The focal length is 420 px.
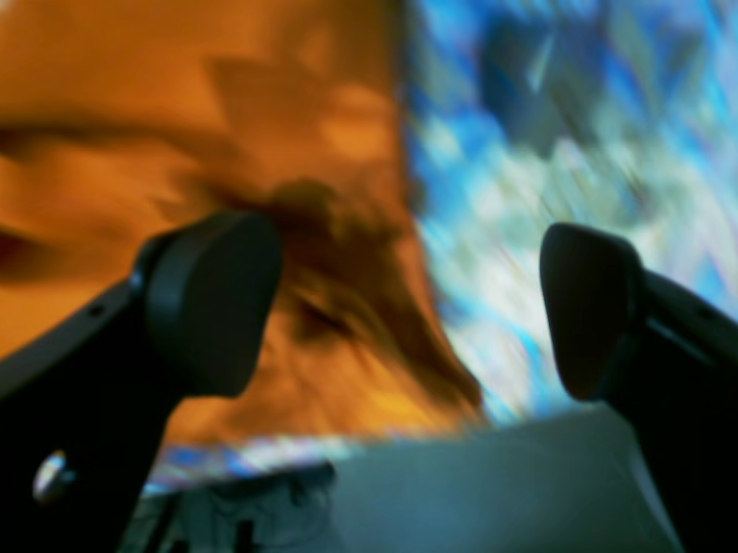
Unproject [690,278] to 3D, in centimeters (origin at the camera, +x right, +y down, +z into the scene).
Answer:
(14.7, 0.1, 18.2)

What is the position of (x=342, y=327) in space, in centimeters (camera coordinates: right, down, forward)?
(-1.1, 2.2, 18.1)

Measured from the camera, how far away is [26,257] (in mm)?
166

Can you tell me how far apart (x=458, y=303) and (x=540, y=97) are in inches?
3.45

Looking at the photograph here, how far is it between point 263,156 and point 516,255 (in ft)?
0.35

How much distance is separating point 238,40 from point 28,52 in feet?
0.21

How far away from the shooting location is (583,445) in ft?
4.24

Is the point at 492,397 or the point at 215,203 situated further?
the point at 492,397

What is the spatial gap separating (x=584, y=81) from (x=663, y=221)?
0.233 ft

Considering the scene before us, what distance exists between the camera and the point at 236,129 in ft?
0.48

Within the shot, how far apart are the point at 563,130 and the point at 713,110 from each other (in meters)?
0.06

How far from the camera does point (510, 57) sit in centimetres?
13.9

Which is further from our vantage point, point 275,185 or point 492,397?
point 492,397

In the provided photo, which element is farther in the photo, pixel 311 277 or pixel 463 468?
pixel 463 468

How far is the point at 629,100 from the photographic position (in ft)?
0.48

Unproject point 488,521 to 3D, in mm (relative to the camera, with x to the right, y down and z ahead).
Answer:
(420, 861, 1443)

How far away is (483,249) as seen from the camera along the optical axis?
0.567 ft

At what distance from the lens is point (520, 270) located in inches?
7.00

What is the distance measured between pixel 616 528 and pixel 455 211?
6.141 ft

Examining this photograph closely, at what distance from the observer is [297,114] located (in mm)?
144

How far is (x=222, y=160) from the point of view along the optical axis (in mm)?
151

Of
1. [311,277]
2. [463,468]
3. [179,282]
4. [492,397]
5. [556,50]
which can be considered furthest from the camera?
[463,468]

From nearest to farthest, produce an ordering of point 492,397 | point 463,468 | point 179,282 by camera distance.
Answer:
point 179,282 → point 492,397 → point 463,468
